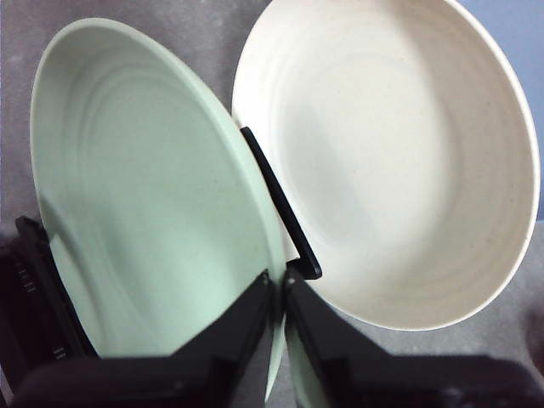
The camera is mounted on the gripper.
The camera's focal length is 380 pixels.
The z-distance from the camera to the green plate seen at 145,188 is 19 cm.
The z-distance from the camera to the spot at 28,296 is 26 cm.
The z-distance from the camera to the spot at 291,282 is 12 cm.
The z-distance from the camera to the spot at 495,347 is 33 cm.
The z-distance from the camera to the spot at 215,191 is 15 cm.
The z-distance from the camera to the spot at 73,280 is 25 cm.
